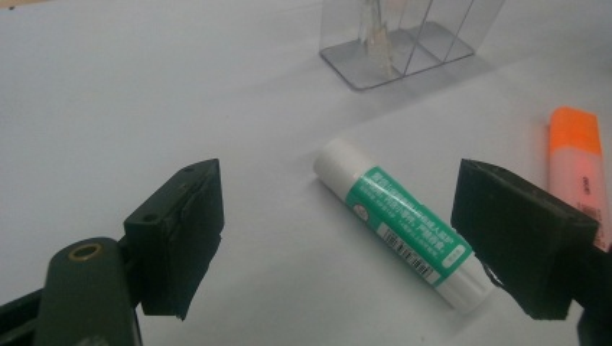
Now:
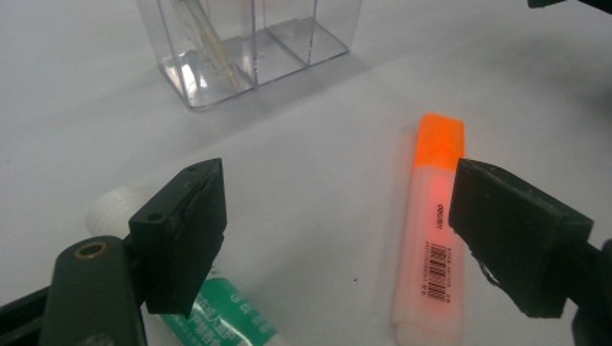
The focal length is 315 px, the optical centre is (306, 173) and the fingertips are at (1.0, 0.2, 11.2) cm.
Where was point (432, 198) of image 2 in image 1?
[576, 172]
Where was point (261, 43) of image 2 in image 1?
[401, 42]
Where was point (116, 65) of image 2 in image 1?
[284, 52]
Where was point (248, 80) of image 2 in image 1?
[397, 70]
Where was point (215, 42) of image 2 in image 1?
[383, 37]
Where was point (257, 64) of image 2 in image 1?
[402, 58]
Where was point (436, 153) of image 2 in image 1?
[574, 138]
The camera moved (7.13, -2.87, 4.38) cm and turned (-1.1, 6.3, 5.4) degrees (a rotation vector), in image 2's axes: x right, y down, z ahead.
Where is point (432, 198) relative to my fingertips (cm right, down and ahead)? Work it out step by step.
In image 1: (576, 172)
Lens distortion: small
With the camera's turn undone = (576, 172) rotated by (1.1, -6.3, -5.4) degrees = (520, 144)
Parallax in x = 520 - 432 = 88 px
Pixels from centre = 520 - 306 = 214 px
Depth = (focal length · move right - pixels from centre · move ahead) / parallax = (315 · 7.13 - 214 · 4.38) / 88 = (2245.95 - 937.32) / 88 = 1308.63 / 88 = 14.9 cm
Right of the camera = (x - centre x) · depth / focal length = (432 - 306) · 14.9 / 315 = 6.0 cm
Down from the camera = (y - centre y) · depth / focal length = (198 - 173) · 14.9 / 315 = 1.2 cm
Offset = (right, down, depth) - fingertips = (6.0, 1.2, 14.9) - (1.0, 0.2, 11.2) = (5.0, 1.0, 3.7) cm
Between the fingers? no
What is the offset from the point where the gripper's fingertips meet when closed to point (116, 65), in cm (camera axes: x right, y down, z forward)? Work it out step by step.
In image 1: (284, 52)
Lens distortion: small
With the camera's turn undone = (284, 52) rotated by (1.1, -6.3, -5.4) degrees = (237, 47)
Parallax in x = 237 - 116 = 121 px
Pixels from centre = 237 - 306 = -69 px
Depth = (focal length · move right - pixels from centre · move ahead) / parallax = (315 · 7.13 - (-69) · 4.38) / 121 = (2245.95 - (-302.22)) / 121 = 2548.17 / 121 = 21.1 cm
Right of the camera ≈ -12.9 cm
Down from the camera ≈ -7.3 cm
Offset = (right, down, depth) - fingertips = (-12.9, -7.3, 21.1) - (1.0, 0.2, 11.2) = (-13.9, -7.5, 9.9) cm
Between the fingers? no
